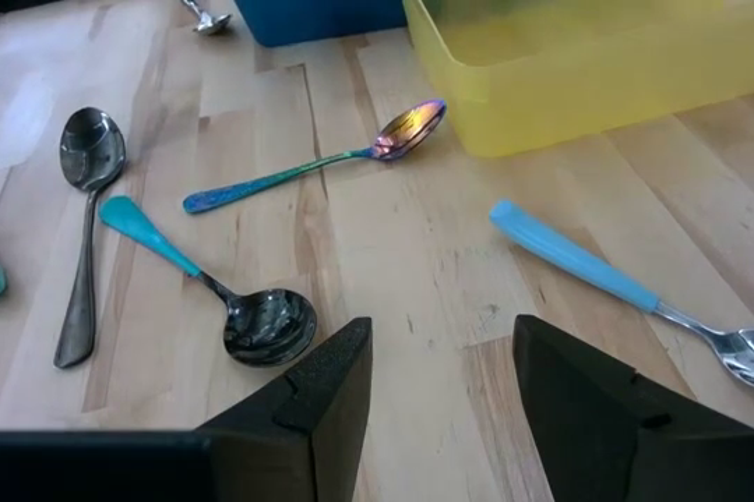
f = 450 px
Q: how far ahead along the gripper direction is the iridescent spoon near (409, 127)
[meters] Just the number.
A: 0.194
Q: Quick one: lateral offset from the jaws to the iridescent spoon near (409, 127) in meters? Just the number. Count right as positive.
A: -0.007
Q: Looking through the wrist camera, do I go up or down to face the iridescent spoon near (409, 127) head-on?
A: up
